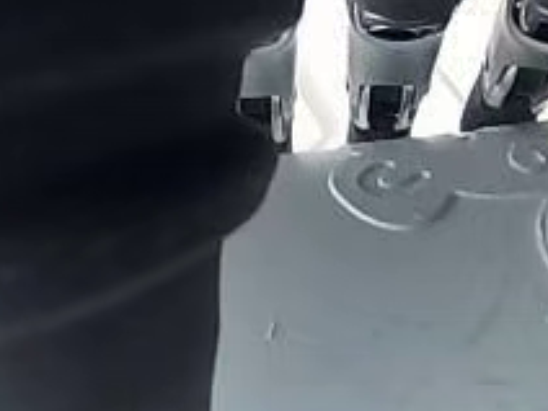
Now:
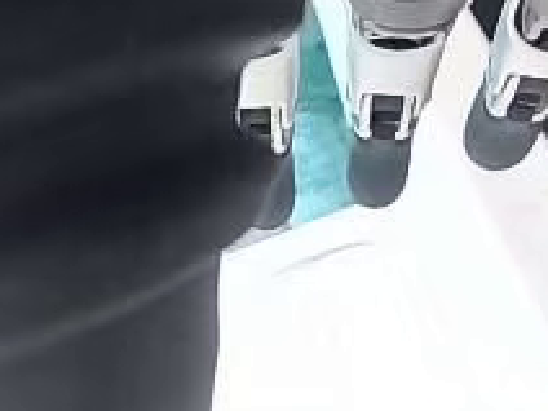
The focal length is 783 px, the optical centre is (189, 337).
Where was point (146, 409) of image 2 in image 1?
on the gripper
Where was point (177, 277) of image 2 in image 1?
on the gripper
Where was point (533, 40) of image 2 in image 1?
on the gripper
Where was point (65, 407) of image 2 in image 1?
on the gripper
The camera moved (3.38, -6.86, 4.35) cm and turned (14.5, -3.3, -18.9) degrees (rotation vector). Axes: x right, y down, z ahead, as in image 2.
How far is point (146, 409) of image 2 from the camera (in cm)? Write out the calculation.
Same point in image 1: it moves with the camera, so can't triangulate
Depth ~ 6.4 cm
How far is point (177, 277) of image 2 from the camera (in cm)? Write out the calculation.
Same point in image 1: it moves with the camera, so can't triangulate
Depth ~ 6.1 cm
